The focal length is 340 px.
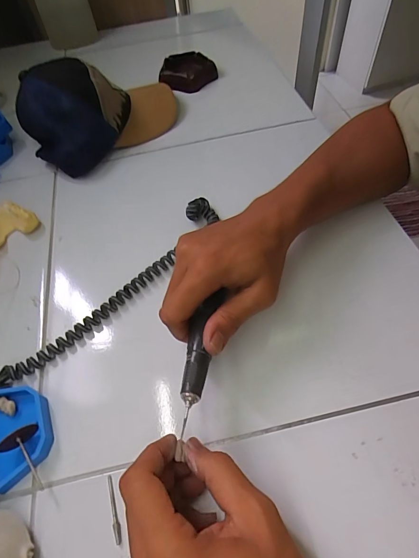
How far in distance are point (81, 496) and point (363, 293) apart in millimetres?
309

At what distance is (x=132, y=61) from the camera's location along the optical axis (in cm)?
78.8

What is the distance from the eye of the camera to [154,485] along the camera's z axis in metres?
0.202

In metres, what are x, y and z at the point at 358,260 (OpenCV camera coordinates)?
(0.160, -0.021, 0.368)

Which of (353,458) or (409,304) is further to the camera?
(409,304)

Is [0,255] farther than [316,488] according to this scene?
Yes

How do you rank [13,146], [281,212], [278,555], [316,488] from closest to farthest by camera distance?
[278,555] → [316,488] → [281,212] → [13,146]

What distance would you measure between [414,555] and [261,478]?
0.105 meters

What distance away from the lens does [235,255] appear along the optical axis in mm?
271

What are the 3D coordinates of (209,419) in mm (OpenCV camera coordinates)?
(0, 117, 288)

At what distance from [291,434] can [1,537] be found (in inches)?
8.36

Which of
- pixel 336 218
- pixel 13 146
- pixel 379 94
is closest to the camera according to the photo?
pixel 336 218

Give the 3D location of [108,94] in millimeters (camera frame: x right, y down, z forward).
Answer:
(-143, -262, 469)

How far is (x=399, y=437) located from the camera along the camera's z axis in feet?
0.890

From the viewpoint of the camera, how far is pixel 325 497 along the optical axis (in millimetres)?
253

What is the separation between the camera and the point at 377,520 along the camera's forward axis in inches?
9.58

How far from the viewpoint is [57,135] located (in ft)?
1.495

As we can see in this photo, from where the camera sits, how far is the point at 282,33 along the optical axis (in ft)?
3.447

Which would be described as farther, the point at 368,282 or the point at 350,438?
the point at 368,282

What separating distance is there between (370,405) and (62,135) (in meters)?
0.480

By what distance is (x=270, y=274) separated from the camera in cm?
28.1

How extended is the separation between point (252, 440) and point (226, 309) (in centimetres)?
10.7

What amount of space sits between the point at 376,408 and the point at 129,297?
24.7cm
